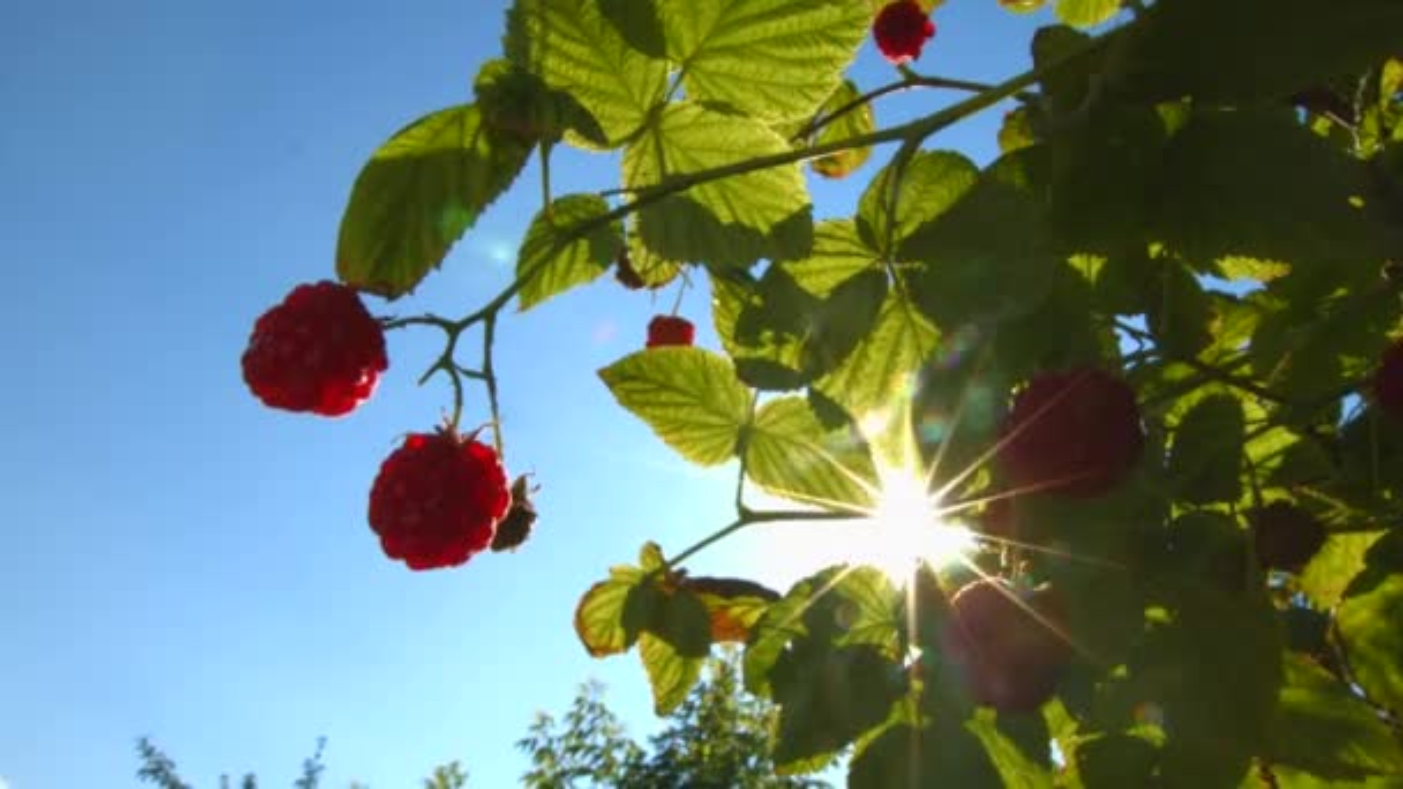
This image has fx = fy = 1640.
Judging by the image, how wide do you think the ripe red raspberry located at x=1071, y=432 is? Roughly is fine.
2 cm.
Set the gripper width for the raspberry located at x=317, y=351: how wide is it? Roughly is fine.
2 cm.
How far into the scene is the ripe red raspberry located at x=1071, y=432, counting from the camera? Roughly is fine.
21 cm.
